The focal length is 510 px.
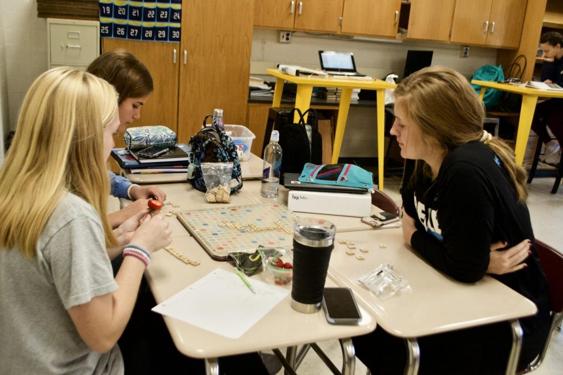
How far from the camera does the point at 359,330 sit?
3.76 feet

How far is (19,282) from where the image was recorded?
40.1 inches

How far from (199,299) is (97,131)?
0.45 m

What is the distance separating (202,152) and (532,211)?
139 inches

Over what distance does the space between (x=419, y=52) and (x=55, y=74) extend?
4.67 metres

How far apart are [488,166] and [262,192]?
0.90 meters

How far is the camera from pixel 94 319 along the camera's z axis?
3.29 ft

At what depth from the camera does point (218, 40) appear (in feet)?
13.5

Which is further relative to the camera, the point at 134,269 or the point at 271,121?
the point at 271,121

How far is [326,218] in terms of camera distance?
1.86m

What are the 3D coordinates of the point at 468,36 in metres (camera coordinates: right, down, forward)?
(1.95, -1.57, 5.34)

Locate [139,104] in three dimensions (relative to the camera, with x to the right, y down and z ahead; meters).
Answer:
(-0.58, -0.34, 2.10)

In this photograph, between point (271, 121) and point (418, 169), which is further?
point (271, 121)

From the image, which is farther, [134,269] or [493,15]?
[493,15]

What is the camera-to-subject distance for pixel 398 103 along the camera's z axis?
5.43ft

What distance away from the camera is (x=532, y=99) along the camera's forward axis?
185 inches

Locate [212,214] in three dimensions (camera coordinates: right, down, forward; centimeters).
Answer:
(-24, 9, 176)

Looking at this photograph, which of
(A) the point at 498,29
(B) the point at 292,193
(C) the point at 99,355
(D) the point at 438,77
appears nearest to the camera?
(C) the point at 99,355

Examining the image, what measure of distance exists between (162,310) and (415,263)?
30.5 inches

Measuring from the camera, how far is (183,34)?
399 cm

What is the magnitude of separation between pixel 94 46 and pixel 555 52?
4.34 metres

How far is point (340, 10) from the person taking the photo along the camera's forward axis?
471 centimetres

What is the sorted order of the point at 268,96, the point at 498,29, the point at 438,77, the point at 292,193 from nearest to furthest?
the point at 438,77 → the point at 292,193 → the point at 268,96 → the point at 498,29
